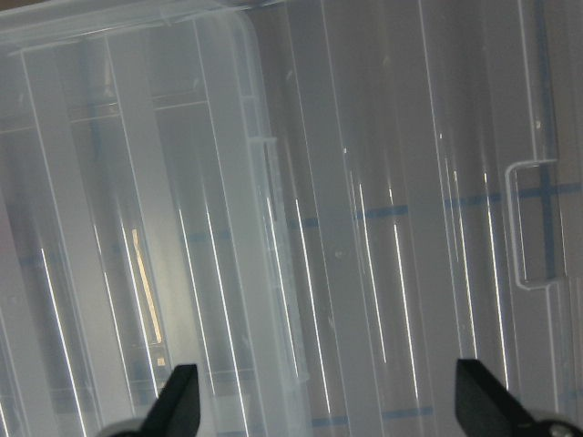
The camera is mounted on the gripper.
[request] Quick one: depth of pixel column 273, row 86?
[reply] approximately 45.2 cm
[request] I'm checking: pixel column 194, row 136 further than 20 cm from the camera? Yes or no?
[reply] yes
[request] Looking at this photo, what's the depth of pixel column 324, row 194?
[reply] approximately 46.8 cm
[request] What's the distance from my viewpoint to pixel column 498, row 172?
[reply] approximately 46.0 cm
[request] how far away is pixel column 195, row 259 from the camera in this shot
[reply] approximately 47.6 cm
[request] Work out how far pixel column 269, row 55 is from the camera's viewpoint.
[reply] approximately 44.6 cm
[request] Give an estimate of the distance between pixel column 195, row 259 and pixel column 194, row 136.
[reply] approximately 13.7 cm
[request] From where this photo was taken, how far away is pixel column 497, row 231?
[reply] approximately 46.9 cm
